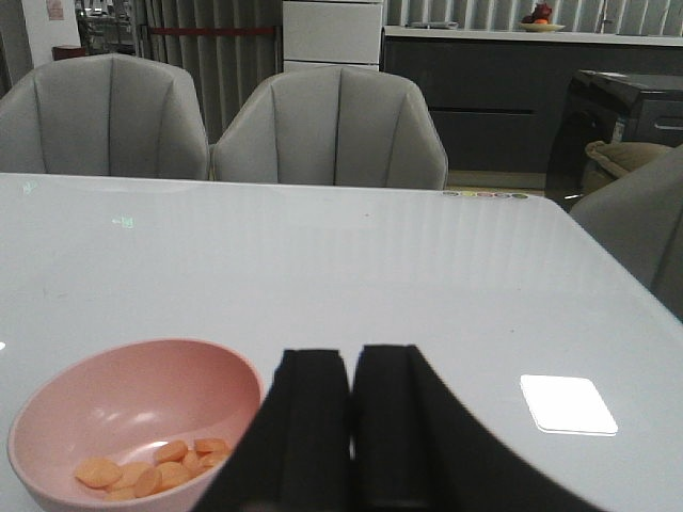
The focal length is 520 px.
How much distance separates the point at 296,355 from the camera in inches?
4.42

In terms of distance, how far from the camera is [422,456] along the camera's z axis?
0.270 ft

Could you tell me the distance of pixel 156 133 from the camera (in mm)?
1126

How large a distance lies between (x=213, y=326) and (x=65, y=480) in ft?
0.63

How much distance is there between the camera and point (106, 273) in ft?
1.89

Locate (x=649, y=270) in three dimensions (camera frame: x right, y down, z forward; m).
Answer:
(0.452, 0.039, 0.770)

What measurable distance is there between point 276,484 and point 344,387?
2.9 centimetres

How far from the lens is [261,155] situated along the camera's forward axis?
1.12m

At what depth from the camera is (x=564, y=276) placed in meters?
0.60

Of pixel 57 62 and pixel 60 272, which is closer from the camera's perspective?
pixel 60 272

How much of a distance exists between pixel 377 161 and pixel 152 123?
48.8 centimetres

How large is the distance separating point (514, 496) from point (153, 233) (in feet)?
2.20

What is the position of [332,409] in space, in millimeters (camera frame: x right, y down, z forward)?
(-1, 29, 91)

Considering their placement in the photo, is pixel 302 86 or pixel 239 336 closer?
pixel 239 336

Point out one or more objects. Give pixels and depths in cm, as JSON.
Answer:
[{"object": "ham", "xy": [149, 468], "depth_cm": 31.2}, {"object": "bowl", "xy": [132, 420], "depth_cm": 35.2}]

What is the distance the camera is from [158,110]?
1.12m

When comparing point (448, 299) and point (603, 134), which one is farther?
point (603, 134)

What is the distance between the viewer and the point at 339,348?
0.46 m
